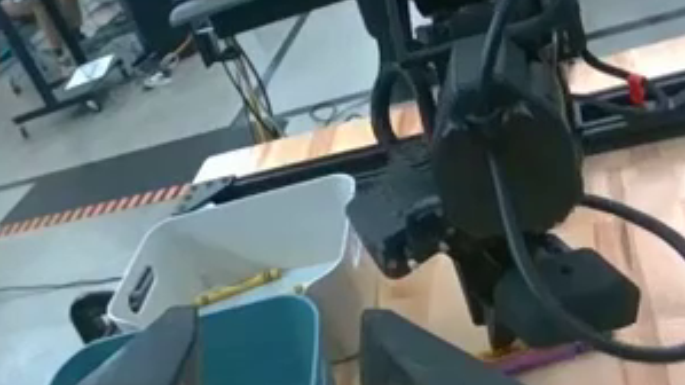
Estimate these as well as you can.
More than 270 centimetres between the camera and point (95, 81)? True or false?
true
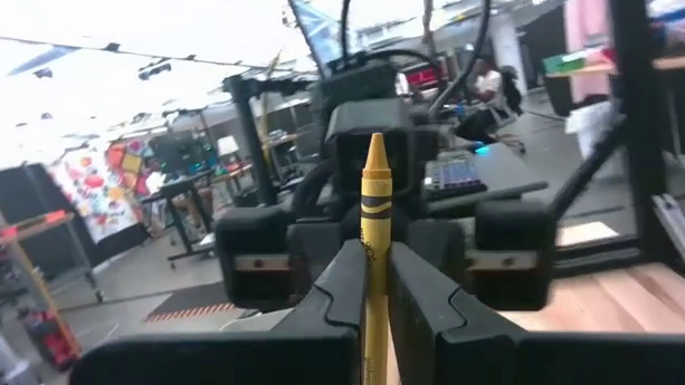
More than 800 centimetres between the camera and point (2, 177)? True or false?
false
